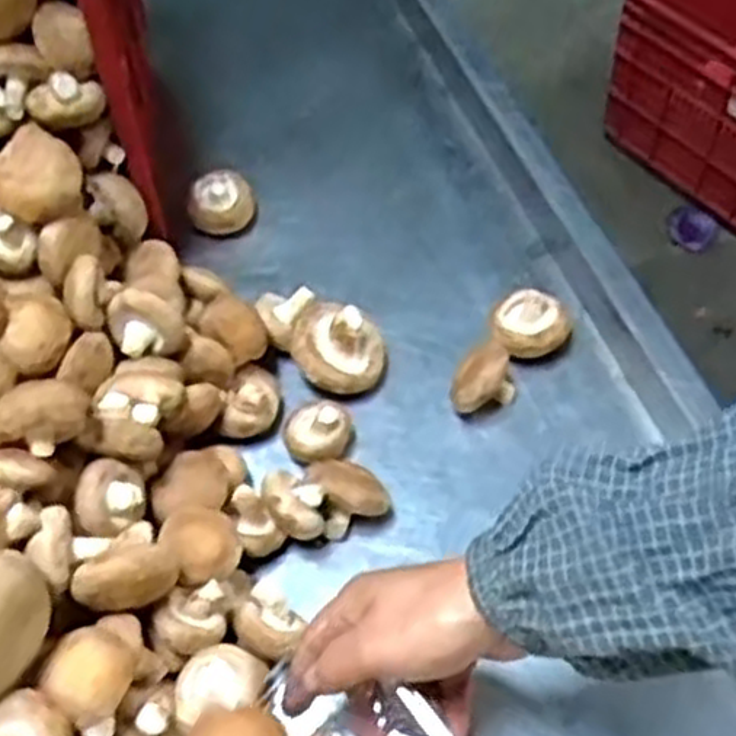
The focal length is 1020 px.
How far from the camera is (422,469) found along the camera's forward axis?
2.171 ft

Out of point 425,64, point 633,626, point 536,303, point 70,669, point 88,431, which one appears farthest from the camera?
point 425,64

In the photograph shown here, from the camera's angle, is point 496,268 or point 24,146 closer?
point 24,146

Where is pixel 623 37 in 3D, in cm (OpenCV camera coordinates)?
(44.9, -58.0, 184.4)

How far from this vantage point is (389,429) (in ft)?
2.24

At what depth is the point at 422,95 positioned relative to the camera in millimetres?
903

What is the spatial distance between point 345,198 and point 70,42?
0.844 ft

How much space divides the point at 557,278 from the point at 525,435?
0.434 feet

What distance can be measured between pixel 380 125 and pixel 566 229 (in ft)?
0.71

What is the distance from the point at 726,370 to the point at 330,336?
124.4cm

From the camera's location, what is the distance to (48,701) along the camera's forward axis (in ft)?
1.56

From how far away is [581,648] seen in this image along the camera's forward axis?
404mm

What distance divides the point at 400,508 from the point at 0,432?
246mm

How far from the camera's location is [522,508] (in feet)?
1.43

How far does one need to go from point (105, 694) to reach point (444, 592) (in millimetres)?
176

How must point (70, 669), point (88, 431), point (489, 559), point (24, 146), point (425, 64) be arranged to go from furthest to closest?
1. point (425, 64)
2. point (24, 146)
3. point (88, 431)
4. point (70, 669)
5. point (489, 559)

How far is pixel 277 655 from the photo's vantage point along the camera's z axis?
56.0 cm

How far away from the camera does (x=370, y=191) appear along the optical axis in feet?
2.73

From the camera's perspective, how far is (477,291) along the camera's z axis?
746 millimetres

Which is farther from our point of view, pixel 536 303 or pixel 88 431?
pixel 536 303

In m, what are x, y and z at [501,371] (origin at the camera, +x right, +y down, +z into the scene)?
(0.086, 0.003, 0.661)

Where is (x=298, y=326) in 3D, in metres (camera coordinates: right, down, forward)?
(-0.047, -0.028, 0.693)

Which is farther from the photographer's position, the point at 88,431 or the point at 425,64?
the point at 425,64
